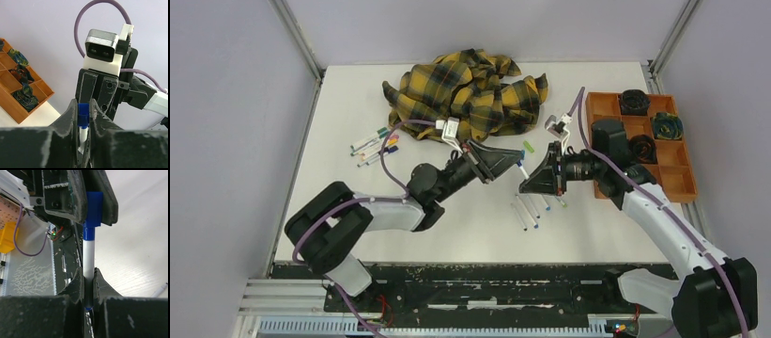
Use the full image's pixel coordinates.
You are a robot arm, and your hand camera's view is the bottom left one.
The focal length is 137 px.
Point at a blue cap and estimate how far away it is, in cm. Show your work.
Pixel: (93, 208)
Edge pixels: (90, 240), (95, 192)
Apparent span = sqrt((95 - 90)^2 + (240 - 192)^2) = 48 px
Actual span ≈ 3.2 cm
Depth = focal length * actual span / apparent span = 137 * 3.2 / 48 = 9.1 cm
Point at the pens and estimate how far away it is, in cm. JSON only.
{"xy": [88, 254], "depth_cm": 10.3}
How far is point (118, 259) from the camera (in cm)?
36.9
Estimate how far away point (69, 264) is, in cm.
46.7
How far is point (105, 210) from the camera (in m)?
0.085
